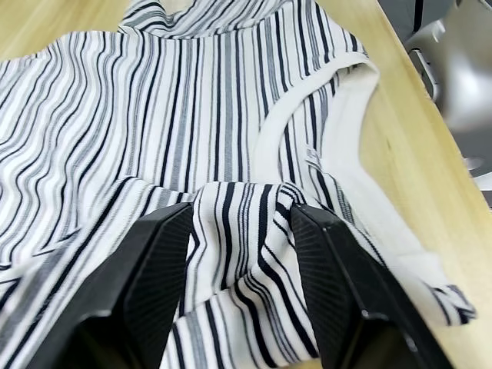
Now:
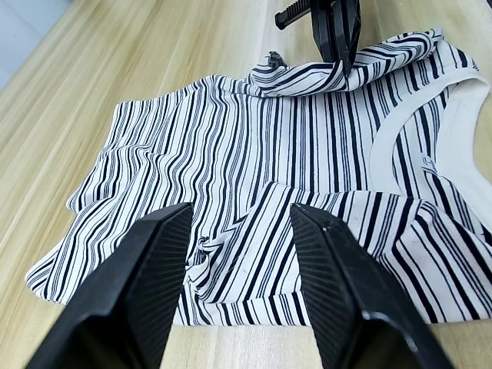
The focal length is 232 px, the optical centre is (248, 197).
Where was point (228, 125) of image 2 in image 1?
[87, 98]
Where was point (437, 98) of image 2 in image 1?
[327, 85]
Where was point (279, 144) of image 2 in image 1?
[149, 128]
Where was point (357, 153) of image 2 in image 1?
[241, 143]
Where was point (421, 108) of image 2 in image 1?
[311, 95]
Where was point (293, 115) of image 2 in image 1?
[173, 92]
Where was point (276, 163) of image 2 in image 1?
[143, 153]
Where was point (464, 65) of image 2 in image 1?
[354, 49]
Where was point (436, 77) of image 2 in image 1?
[326, 61]
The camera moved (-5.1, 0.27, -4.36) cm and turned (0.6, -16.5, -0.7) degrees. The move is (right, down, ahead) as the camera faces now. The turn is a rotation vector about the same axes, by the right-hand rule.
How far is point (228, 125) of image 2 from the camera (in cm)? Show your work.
Match in image 1: (87, 98)
Lens distortion: small
Corrected for the turn = (87, 98) rotated by (-0.6, 16.5, 0.7) degrees = (173, 113)
Disparity in x = 173 - 228 = -55 px
Pixels from centre = 173 - 248 = -75 px
Depth = (focal length × move right - pixels from centre × move ahead) / disparity = (232 × (-5.1) - (-75) × (-4.36)) / (-55) = (-1183.2 - 327) / (-55) = -1510.2 / (-55) = 27.5 cm
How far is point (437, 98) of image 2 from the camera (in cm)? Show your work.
Match in image 1: (327, 85)
Lens distortion: small
Corrected for the turn = (327, 85) rotated by (-0.6, 16.5, 0.7) degrees = (413, 72)
Disparity in y = 72 - 98 = -26 px
Pixels from centre = 72 - 197 = -125 px
Depth = (focal length × move down - pixels from centre × move ahead) / disparity = (232 × 0.27 - (-125) × (-4.36)) / (-26) = (62.64 - 545) / (-26) = -482.36 / (-26) = 18.6 cm
